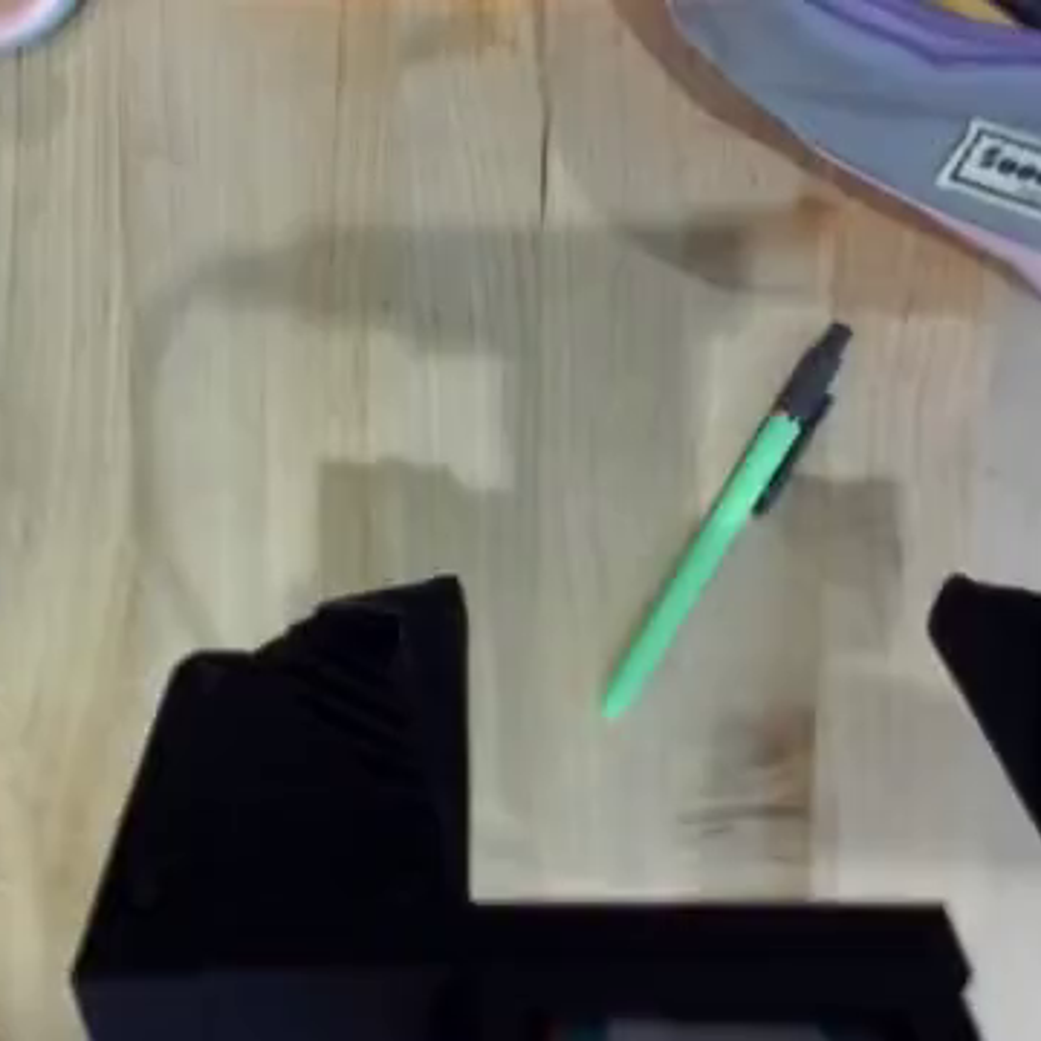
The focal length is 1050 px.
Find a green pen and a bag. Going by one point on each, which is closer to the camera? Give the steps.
Green pen: pixel (712, 527), depth: about 33.7 cm
Bag: pixel (993, 131), depth: about 26.5 cm
Depths: 26.5 < 33.7
Answer: bag
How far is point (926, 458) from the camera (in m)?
0.34
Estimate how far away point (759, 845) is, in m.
0.36
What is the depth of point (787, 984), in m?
0.09
